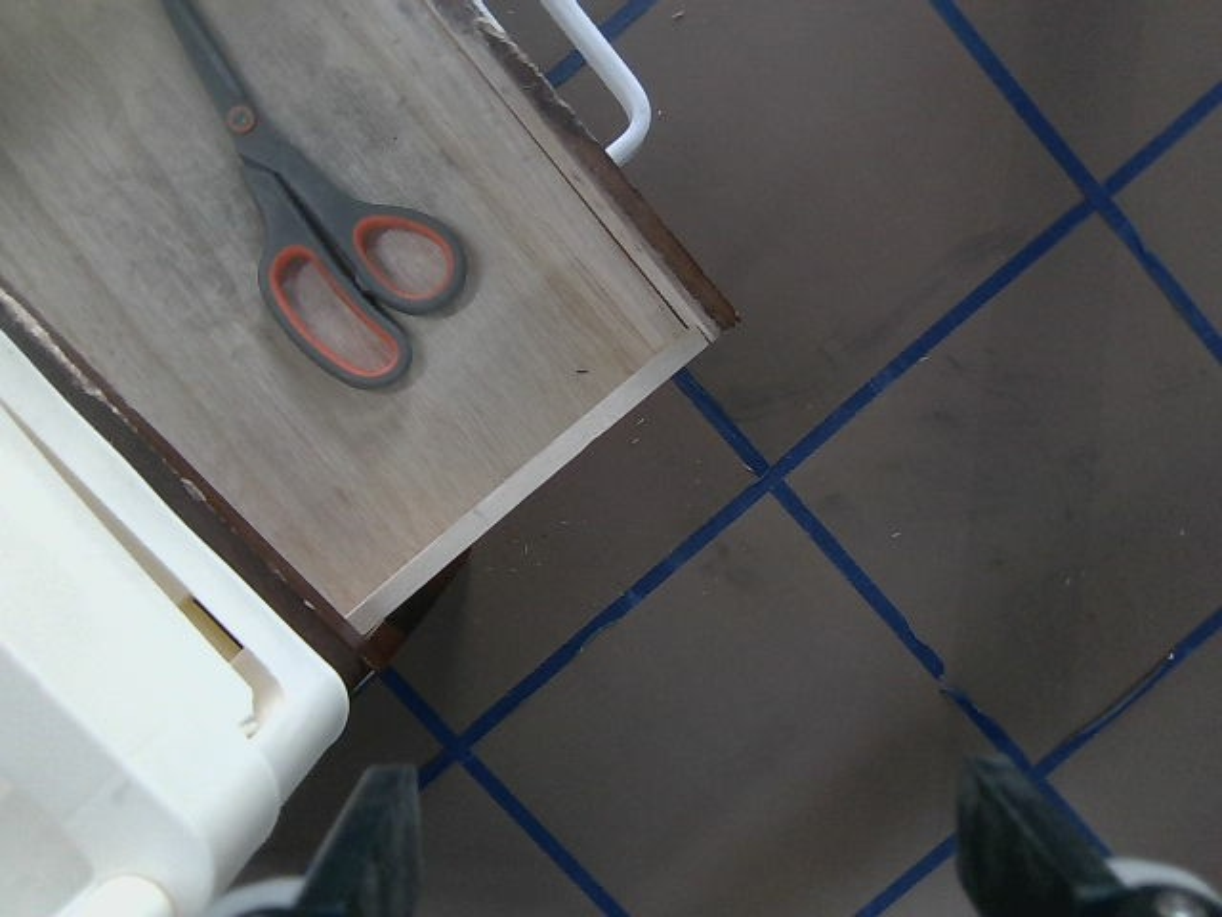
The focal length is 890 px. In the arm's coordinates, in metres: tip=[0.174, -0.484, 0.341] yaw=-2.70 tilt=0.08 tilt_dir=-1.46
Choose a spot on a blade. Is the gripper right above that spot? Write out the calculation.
Blade: at (218, 77)
Where the gripper would land: (623, 538)
Gap right in the image ≈ -0.165 m
Gap up in the image ≈ 0.212 m
Image right, in the arm's axes = (cos(yaw), sin(yaw)) = (cos(-2.70), sin(-2.70)) = (-0.904, -0.427)
Image up, in the arm's axes = (-sin(yaw), cos(yaw)) = (0.427, -0.904)
Move = gap right · image right + gap up · image up = -0.165 · (-0.904, -0.427) + 0.212 · (0.427, -0.904) = (0.240, -0.121) m
Target = tip + move = (0.174, -0.484) + (0.240, -0.121) = (0.414, -0.605) m
Distance to move = √(0.240² + (-0.121)²) = 0.269 m
Lined up (within 0.02 m)? 0.269 ≥ 0.02, so no
